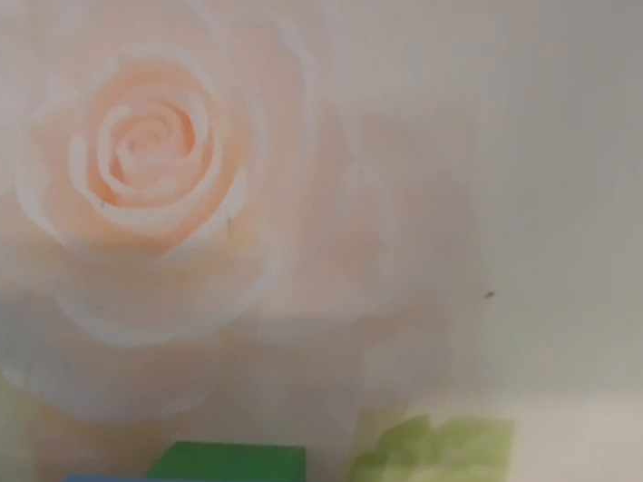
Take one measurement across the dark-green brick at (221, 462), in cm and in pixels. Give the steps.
Real size ≈ 3.5 cm
Edge pixels: (157, 460), (306, 466)
Size in pixels = √((306 − 157)² + (466 − 460)²) = 149 px
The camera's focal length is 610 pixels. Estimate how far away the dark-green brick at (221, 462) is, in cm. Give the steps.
Distance from the camera = focal length × real size ÷ size in pixels = 610 × 3.5 ÷ 149 = 14.3 cm
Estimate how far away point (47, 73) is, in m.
0.139
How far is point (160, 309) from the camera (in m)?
0.145
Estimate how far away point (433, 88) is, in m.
0.129
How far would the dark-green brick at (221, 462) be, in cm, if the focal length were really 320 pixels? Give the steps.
Distance from the camera = focal length × real size ÷ size in pixels = 320 × 3.5 ÷ 149 = 7.5 cm
